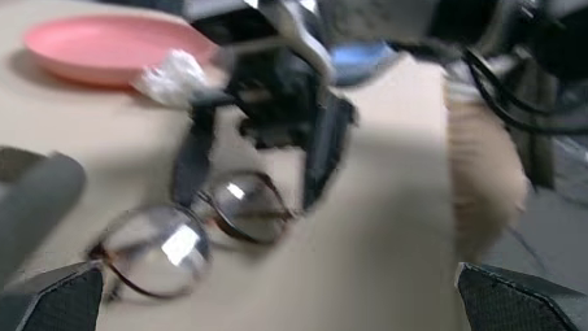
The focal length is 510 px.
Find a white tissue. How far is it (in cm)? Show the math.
Position in the image: (170, 85)
Opposite edges: (155, 100), (193, 57)
Apparent size = √((193 − 155)² + (100 − 57)²) = 57 px
True size ≈ 5.2 cm
Depth = focal length × true size ÷ apparent size = 510 × 5.2 ÷ 57 = 46.5 cm
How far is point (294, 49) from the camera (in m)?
0.278
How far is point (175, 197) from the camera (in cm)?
28.8
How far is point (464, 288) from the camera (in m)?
0.100
